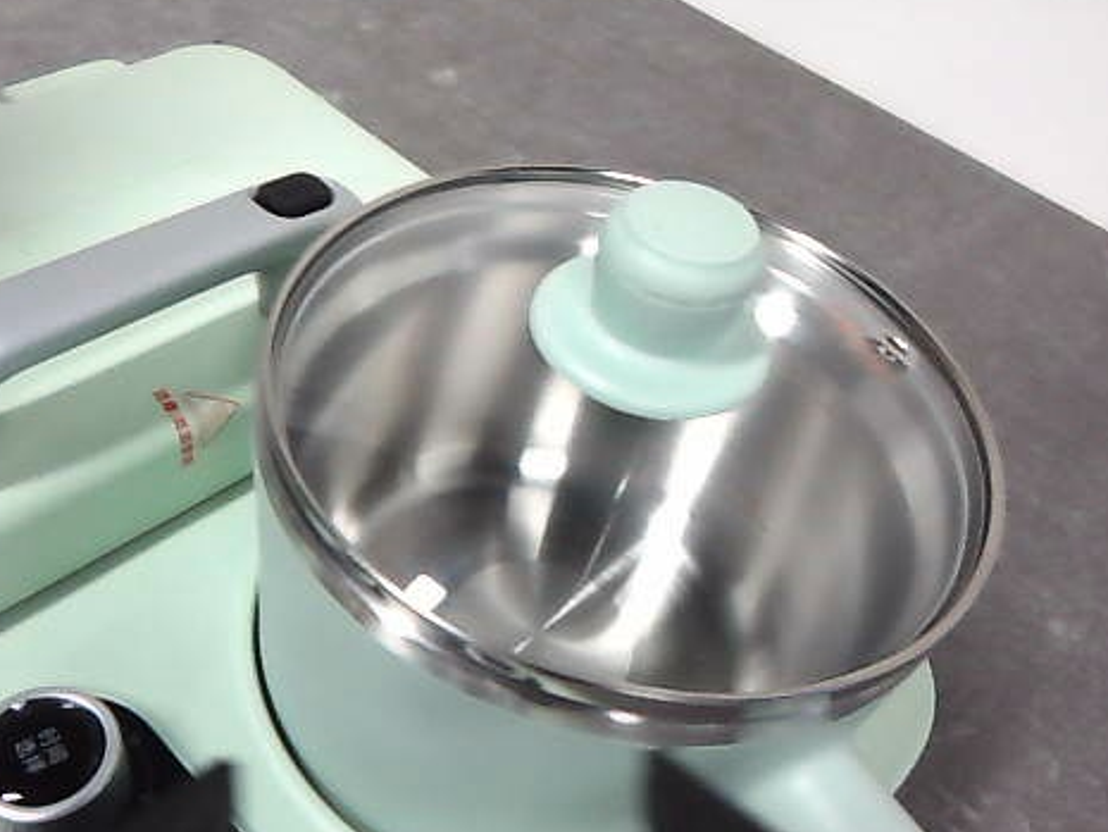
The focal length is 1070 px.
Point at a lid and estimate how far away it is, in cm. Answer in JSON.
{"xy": [675, 482], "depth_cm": 26.1}
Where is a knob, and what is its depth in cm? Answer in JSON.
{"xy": [46, 761], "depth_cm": 23.4}
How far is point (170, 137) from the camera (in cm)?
36.1
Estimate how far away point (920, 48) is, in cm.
60.9
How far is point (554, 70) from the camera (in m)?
0.622
